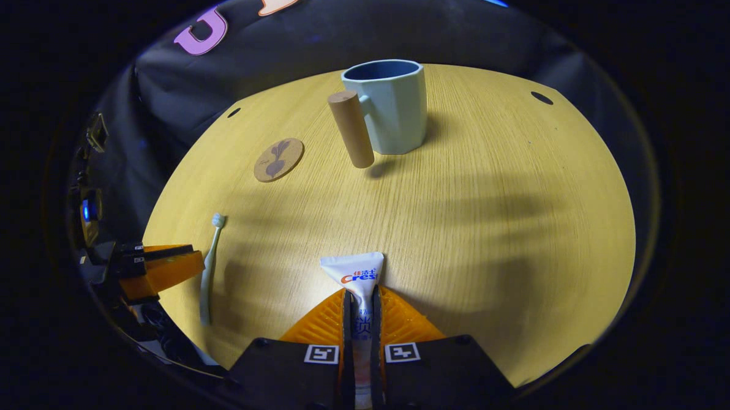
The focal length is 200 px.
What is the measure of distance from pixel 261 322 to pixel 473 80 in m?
0.551

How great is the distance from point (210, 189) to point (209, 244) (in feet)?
0.409

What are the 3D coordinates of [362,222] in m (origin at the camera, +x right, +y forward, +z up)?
(-0.002, 0.177, -0.018)

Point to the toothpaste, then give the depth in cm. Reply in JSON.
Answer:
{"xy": [357, 278], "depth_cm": 13.0}

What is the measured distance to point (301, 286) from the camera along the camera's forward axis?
0.520 ft

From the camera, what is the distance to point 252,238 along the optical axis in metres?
0.196

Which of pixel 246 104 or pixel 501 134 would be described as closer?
pixel 501 134

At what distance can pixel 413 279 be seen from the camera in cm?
14.2

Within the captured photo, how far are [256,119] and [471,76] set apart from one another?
0.485m

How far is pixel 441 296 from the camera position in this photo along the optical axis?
13.0cm

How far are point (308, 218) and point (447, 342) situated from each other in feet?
0.560

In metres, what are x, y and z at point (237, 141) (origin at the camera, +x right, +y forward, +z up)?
(-0.262, 0.323, 0.150)

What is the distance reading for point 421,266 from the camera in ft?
0.480

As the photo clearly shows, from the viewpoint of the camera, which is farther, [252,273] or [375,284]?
[252,273]

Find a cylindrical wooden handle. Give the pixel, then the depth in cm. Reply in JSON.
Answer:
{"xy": [350, 130], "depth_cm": 14.0}

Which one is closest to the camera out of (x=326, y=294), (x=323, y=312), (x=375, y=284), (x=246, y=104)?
(x=323, y=312)

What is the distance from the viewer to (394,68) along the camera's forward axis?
0.159 m

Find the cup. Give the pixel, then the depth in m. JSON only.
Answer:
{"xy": [393, 106], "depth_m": 0.151}

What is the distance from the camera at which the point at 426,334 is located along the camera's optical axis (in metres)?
0.073

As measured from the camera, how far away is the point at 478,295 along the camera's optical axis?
0.121m
